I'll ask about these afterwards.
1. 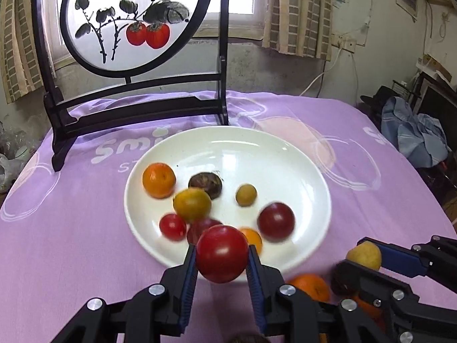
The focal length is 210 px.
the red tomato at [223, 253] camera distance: 103 millimeters
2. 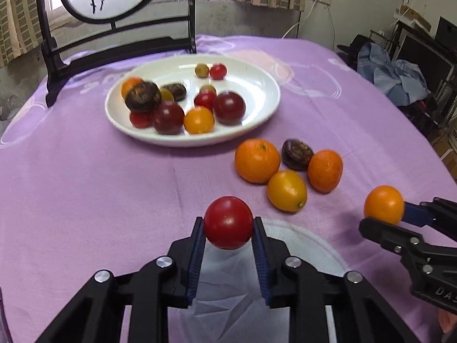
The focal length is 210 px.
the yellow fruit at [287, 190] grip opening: 37 millimeters
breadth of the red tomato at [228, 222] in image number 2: 27 millimeters
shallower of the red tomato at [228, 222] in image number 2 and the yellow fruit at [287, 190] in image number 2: the red tomato
